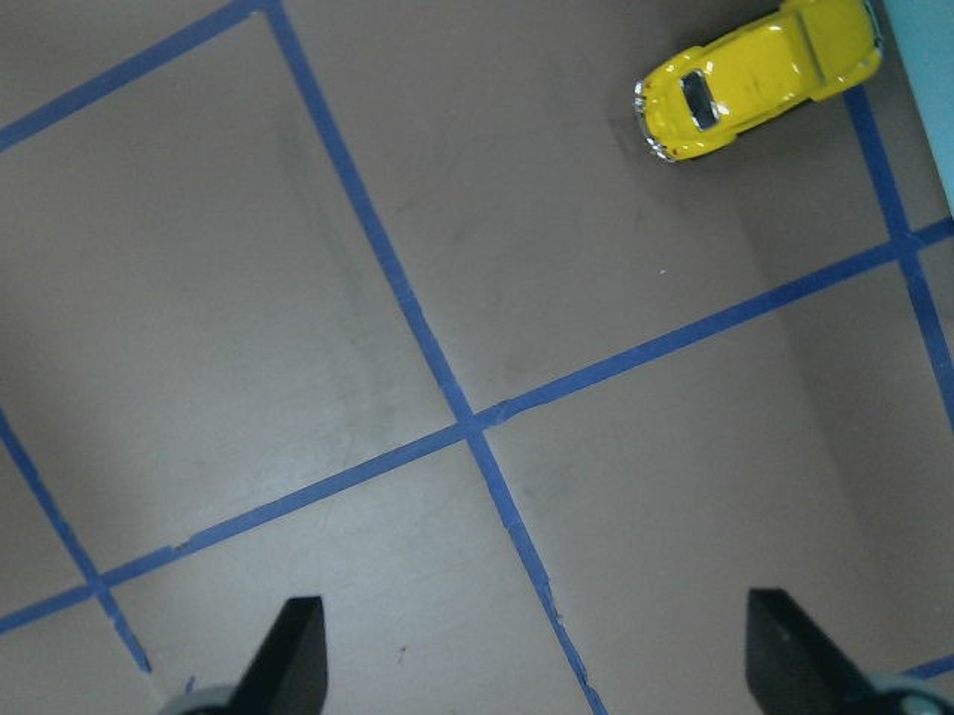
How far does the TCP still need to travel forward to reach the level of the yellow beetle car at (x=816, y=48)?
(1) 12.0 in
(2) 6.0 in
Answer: 2
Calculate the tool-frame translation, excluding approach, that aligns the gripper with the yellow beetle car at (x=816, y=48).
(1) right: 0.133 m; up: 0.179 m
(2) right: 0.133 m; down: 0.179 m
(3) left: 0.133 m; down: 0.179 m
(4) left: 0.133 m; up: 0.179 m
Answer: 1
